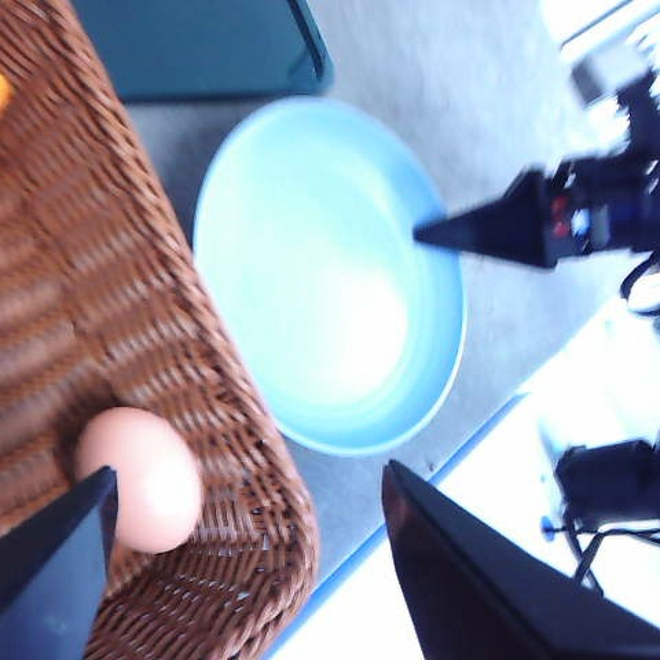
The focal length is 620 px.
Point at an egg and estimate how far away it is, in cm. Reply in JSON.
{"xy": [134, 440], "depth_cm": 24.1}
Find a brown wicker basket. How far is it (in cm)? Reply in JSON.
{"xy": [36, 234], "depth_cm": 27.7}
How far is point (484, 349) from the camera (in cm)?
50.4
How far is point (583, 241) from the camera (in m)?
0.368
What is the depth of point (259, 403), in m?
0.263
